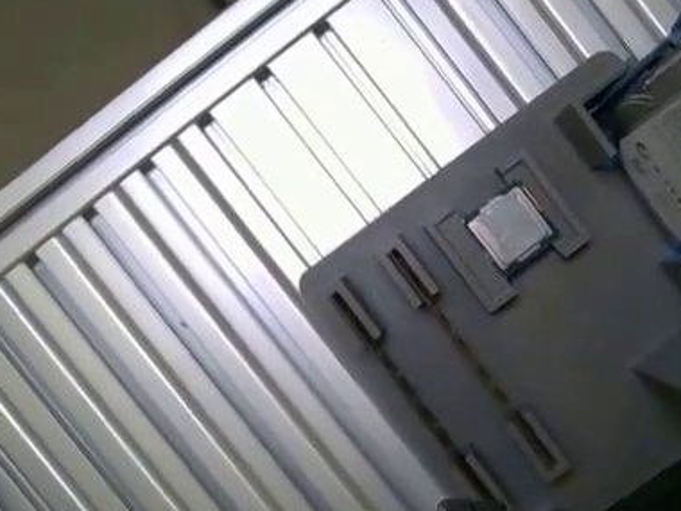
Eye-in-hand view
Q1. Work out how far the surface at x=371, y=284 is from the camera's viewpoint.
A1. 36.6 centimetres

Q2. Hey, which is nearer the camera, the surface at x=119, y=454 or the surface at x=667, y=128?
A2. the surface at x=667, y=128

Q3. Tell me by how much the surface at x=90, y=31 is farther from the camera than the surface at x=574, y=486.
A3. 78.2 centimetres

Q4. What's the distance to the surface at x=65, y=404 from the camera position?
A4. 39.5 centimetres

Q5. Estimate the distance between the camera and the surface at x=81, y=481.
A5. 39.2 centimetres

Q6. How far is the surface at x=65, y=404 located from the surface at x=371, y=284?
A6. 17.9 centimetres

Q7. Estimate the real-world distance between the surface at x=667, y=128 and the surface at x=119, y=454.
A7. 31.8 centimetres

